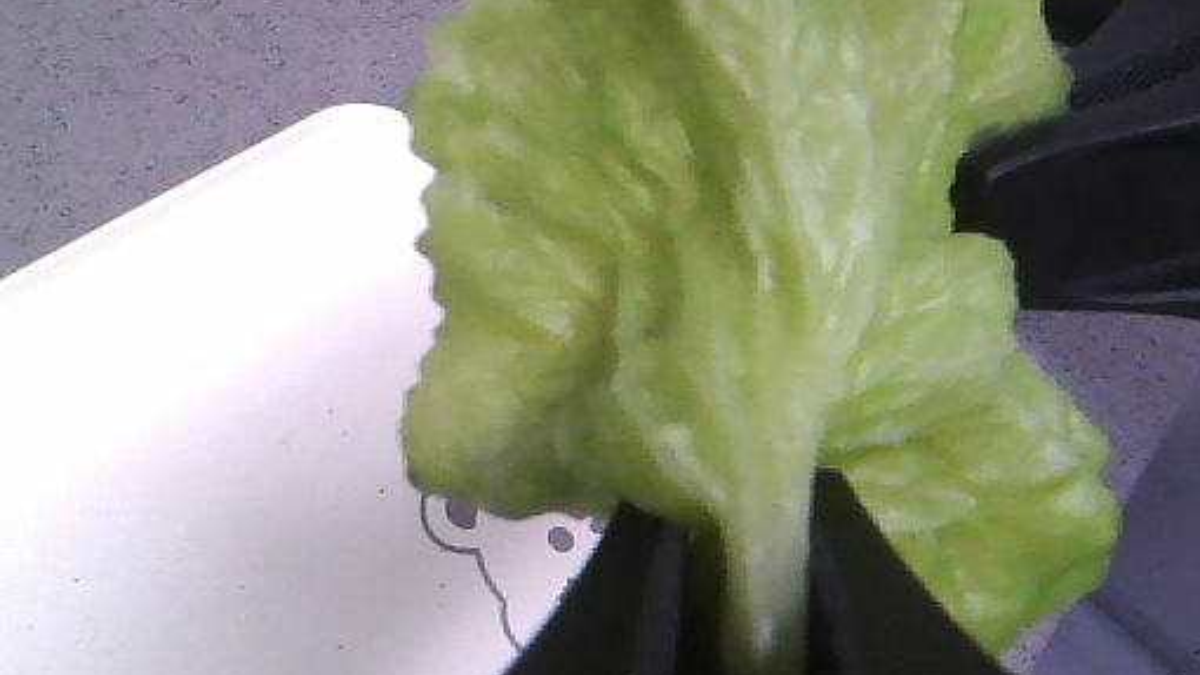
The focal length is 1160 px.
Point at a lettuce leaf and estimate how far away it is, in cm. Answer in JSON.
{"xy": [702, 99], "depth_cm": 11.8}
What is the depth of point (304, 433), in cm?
43.7
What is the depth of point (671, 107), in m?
0.123
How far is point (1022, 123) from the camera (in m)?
0.163
